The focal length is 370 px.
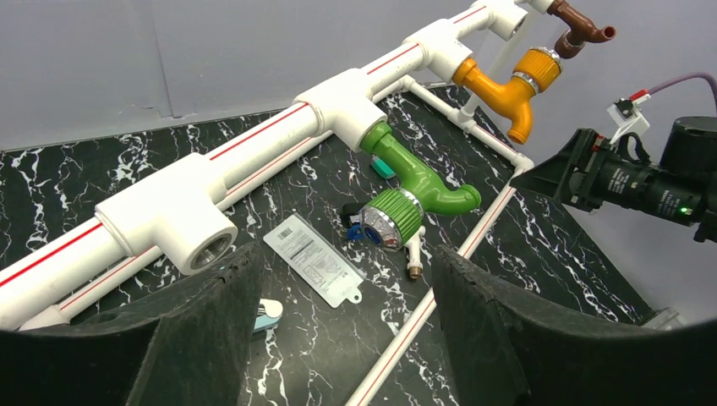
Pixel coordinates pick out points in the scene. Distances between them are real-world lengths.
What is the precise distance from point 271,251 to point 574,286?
59.4 cm

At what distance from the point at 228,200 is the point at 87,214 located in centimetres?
21.9

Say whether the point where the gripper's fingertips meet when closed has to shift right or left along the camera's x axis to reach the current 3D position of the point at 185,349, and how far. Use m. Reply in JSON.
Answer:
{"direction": "left", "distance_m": 0.034}

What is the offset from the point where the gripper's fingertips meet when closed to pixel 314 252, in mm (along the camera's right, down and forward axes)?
(-62, 61, 480)

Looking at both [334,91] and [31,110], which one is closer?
[334,91]

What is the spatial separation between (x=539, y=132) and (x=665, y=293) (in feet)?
1.431

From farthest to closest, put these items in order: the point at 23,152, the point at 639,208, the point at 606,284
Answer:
the point at 606,284 > the point at 23,152 > the point at 639,208

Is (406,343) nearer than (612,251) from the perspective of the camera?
Yes

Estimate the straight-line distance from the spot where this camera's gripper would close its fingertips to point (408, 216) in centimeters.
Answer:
10.4

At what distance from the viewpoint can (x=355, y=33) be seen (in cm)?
76.8

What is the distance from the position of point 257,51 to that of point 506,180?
61.2 cm

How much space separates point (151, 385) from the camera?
0.218 feet

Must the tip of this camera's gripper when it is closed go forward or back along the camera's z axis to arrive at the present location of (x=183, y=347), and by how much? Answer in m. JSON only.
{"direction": "back", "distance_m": 0.071}

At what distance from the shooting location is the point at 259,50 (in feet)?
2.293

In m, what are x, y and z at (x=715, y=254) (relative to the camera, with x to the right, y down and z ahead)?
(0.655, 0.086, 0.650)

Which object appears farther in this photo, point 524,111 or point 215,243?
point 524,111

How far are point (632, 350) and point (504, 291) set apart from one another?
0.048 metres

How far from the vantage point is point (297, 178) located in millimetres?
715

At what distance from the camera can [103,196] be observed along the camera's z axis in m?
0.605

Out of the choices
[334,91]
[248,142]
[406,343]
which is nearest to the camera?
[248,142]

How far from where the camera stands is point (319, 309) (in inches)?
22.90

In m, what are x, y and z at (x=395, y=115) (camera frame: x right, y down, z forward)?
(0.106, -0.222, 0.890)

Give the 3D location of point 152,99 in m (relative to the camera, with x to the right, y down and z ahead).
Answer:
(-0.374, -0.201, 0.680)

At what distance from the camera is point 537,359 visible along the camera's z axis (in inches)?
2.58

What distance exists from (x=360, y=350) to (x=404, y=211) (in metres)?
0.386

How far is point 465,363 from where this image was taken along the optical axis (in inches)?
4.19

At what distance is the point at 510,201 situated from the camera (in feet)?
2.670
